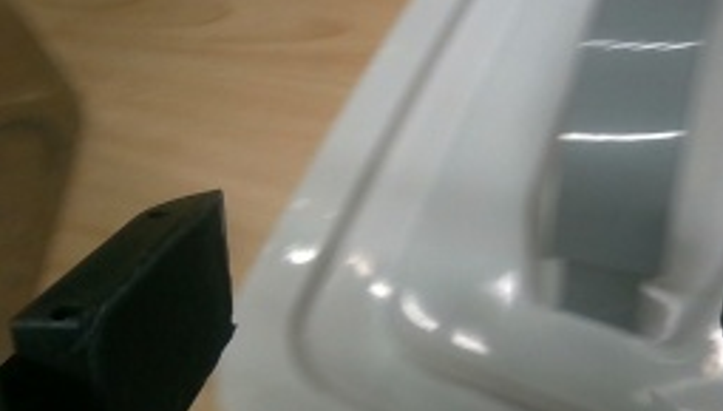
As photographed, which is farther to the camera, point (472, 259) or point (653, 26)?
point (472, 259)

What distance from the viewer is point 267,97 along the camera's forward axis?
8.14 inches

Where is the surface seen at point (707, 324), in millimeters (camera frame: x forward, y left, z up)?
(134, -79, -27)

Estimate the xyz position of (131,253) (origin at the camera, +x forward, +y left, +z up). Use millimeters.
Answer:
(76, 27, -6)

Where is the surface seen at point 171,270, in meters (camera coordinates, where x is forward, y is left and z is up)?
(0.078, 0.023, -0.008)

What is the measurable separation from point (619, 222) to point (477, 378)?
49mm

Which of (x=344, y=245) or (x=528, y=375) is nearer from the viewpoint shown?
(x=528, y=375)

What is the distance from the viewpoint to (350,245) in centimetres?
16.8

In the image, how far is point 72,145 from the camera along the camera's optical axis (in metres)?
0.216

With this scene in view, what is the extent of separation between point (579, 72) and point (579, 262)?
0.041 meters

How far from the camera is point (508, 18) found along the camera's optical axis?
201 mm

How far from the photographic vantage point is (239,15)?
0.766 feet

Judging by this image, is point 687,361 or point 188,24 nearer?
point 687,361

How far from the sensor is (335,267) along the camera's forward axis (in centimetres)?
16.5

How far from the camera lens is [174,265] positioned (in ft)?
0.258

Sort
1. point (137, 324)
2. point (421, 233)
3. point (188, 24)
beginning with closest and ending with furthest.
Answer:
point (137, 324), point (421, 233), point (188, 24)

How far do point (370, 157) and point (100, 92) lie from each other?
4.38 inches

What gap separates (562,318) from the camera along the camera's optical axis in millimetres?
143

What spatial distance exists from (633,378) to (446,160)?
76 millimetres

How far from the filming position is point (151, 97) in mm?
220

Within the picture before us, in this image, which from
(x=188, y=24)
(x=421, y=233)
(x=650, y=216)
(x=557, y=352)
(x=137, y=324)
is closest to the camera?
(x=137, y=324)

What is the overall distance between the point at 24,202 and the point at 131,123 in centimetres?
4.1

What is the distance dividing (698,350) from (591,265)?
0.033 m
